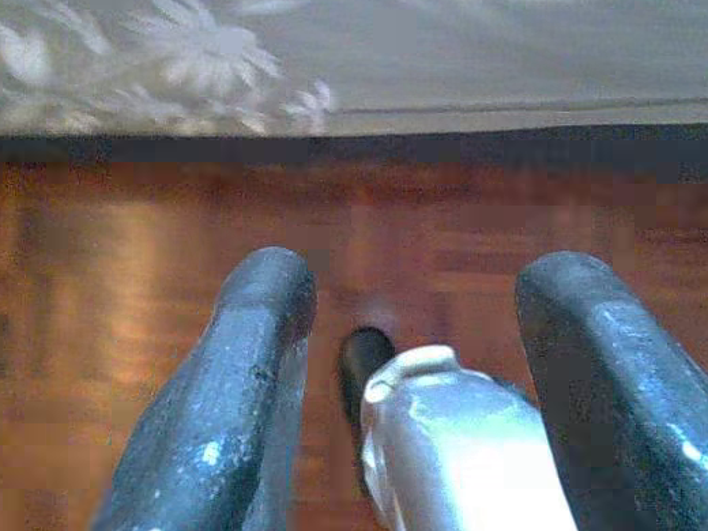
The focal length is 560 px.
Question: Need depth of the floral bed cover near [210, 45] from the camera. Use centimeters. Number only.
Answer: 34.4

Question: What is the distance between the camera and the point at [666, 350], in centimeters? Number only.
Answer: 6.4

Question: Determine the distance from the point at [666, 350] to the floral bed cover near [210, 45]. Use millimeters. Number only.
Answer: 342

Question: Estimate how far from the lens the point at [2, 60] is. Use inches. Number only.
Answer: 14.3

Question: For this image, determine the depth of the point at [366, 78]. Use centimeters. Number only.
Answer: 37.1

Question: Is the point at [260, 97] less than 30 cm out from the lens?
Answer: No.

